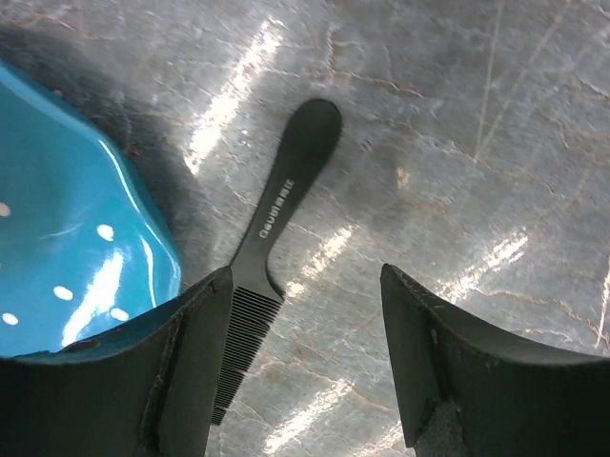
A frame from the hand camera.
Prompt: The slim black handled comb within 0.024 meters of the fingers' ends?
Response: No.

